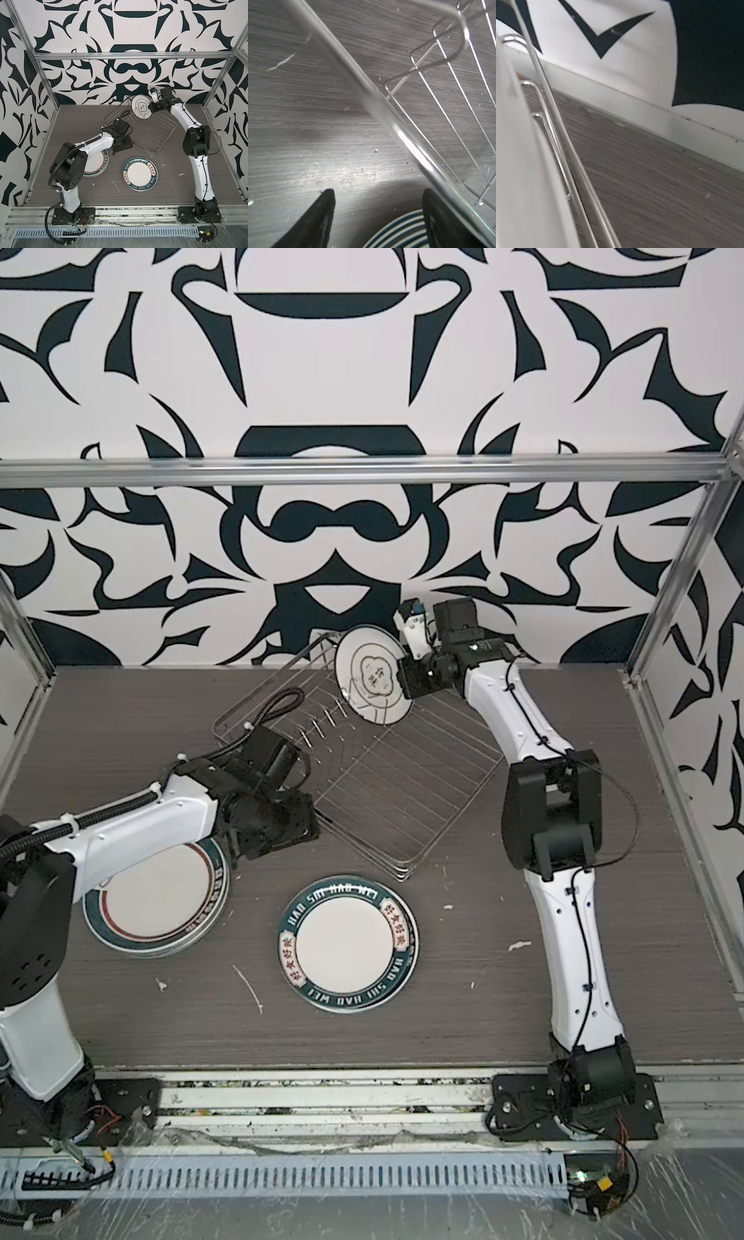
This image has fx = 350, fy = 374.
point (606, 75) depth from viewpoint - 29.3 cm.
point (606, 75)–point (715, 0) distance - 11.2 cm.
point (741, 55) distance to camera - 21.9 cm.
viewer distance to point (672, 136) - 27.2 cm.
